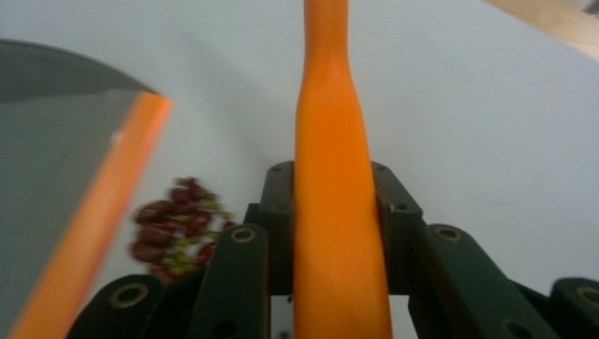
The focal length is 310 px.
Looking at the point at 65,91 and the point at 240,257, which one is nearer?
the point at 240,257

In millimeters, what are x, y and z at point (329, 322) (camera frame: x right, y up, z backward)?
(7, -34, -68)

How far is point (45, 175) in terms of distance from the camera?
0.503ft

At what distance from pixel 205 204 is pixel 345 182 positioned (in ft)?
0.27

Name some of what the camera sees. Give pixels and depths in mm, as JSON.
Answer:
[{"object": "handle", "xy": [336, 212], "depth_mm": 83}]

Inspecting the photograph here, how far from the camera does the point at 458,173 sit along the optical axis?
0.17 metres

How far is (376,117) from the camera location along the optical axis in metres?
0.18

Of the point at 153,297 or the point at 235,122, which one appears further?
the point at 235,122

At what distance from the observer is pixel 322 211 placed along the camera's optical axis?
8.3cm

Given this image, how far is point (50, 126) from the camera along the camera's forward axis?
168 millimetres

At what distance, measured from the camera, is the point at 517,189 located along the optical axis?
6.44 inches

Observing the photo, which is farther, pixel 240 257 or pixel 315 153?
pixel 315 153

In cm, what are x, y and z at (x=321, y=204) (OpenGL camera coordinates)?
(0.6, -0.9, -8.4)

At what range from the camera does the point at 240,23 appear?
8.54 inches

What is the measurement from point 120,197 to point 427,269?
0.14 metres

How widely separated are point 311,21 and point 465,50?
0.16m

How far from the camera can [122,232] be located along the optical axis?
0.14 metres

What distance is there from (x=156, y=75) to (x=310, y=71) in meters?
0.12
